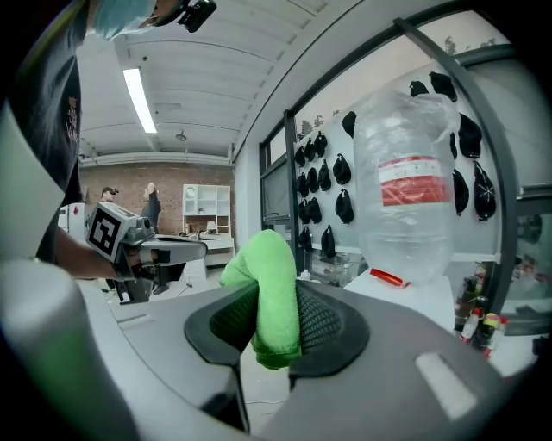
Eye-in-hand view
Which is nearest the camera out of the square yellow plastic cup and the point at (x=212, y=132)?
not in this picture

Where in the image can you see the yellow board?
can't see any yellow board

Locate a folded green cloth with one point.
(x=275, y=301)

